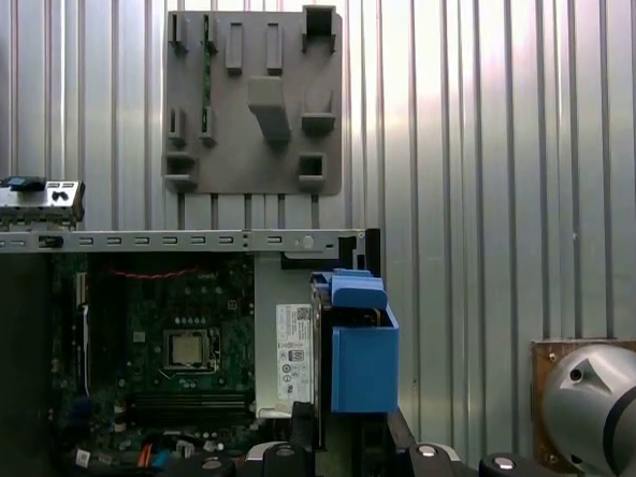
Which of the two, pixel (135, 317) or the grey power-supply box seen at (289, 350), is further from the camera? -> pixel (135, 317)
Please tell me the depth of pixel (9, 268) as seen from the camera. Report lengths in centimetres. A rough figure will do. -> 41 cm
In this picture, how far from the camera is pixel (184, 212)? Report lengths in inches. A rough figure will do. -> 20 in
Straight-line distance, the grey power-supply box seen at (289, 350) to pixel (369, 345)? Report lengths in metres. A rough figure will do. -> 0.23 m
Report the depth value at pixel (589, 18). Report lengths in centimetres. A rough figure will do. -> 52 cm
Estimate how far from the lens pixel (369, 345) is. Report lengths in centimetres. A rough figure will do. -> 12 cm
